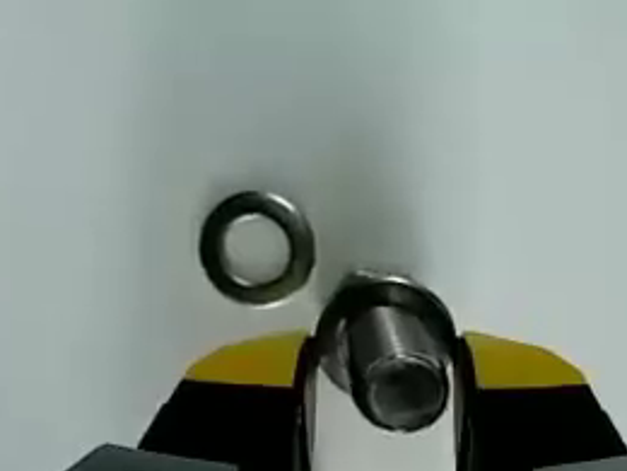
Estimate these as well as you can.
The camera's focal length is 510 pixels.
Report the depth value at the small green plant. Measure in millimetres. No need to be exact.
No small green plant visible.
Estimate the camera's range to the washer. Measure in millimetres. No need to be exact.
162
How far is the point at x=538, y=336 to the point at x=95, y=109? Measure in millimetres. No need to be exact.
169
